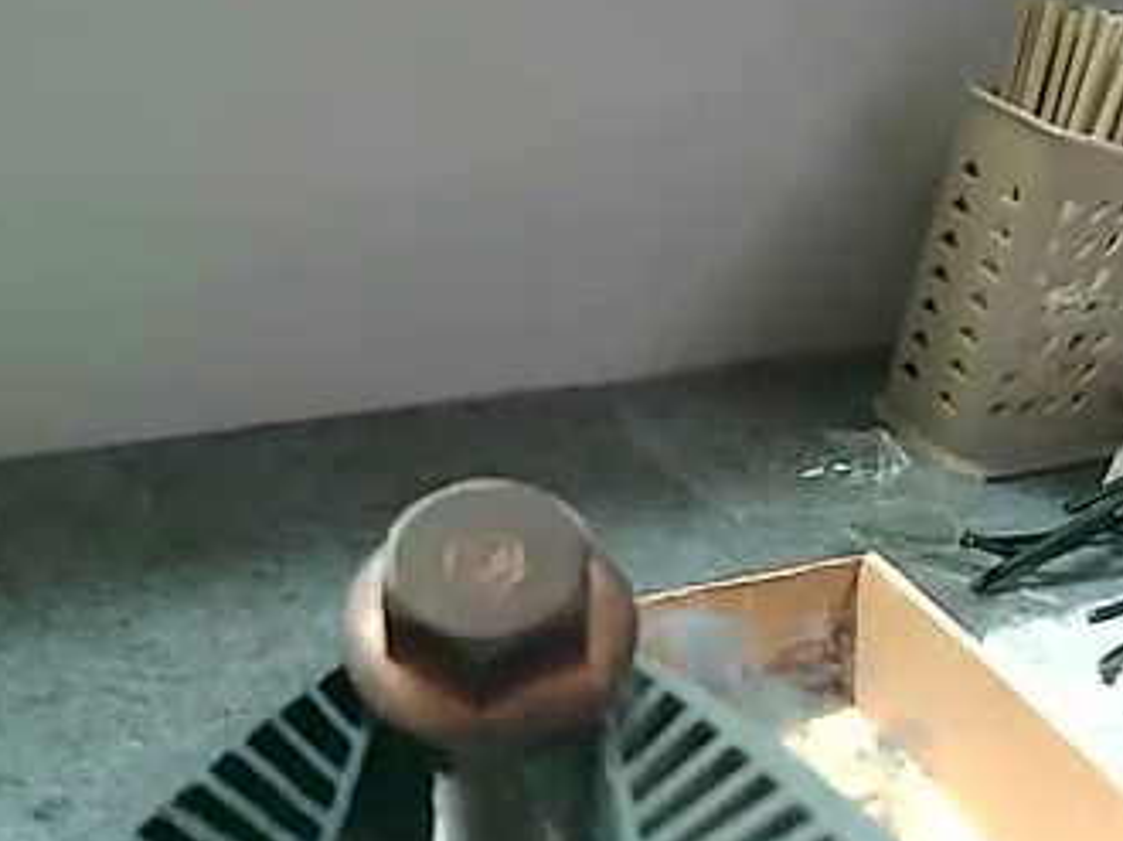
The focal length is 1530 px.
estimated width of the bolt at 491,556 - 0.6 in
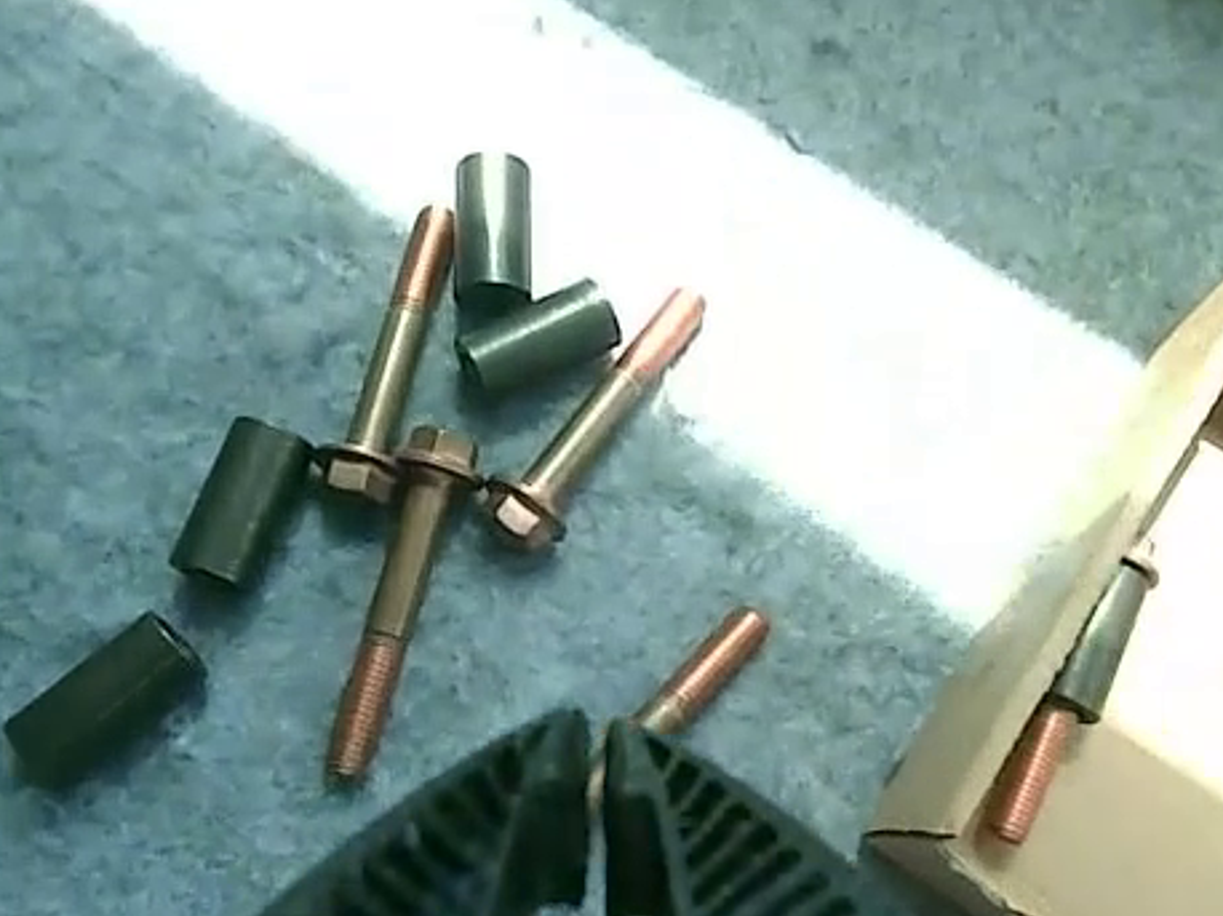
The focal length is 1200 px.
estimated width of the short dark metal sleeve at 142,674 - 0.7 in
